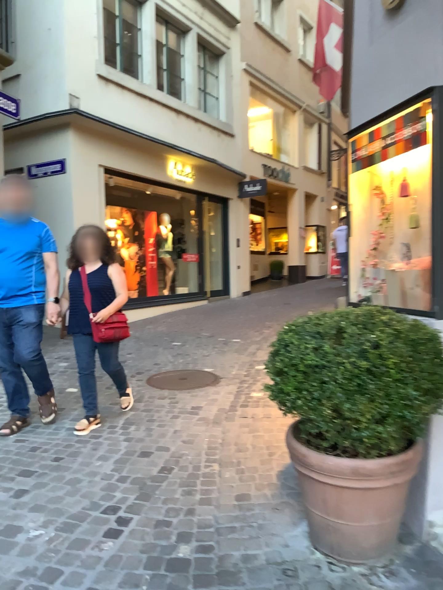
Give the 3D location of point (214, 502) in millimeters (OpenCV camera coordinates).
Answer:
(-30, 1076, 2471)

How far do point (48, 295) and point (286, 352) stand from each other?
213 cm

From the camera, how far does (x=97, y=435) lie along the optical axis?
3.35m

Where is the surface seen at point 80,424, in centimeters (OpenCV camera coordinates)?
(-100, 97, 351)

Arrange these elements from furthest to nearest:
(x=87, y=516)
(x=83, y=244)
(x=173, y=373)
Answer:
(x=173, y=373)
(x=83, y=244)
(x=87, y=516)

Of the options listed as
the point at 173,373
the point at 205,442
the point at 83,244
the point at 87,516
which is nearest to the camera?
the point at 87,516

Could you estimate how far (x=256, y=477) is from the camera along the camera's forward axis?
8.92ft

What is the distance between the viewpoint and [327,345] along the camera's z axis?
187 cm

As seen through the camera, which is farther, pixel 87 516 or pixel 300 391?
pixel 87 516

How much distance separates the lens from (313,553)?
202 cm

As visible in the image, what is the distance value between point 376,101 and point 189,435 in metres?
2.36

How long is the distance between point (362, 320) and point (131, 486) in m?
1.55

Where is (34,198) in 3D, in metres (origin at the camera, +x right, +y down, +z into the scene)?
(-1.33, -0.65, 3.52)

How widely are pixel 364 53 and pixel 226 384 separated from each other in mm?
3013

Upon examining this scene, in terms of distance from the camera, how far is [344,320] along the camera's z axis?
207 centimetres

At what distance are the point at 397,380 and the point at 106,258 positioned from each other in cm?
238

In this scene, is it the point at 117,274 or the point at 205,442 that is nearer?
the point at 205,442

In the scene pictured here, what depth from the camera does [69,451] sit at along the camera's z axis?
10.2 ft

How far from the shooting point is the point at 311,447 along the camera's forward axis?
190cm

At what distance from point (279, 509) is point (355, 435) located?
0.80 m

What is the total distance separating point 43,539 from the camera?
2.16 meters

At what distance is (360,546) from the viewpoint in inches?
77.1
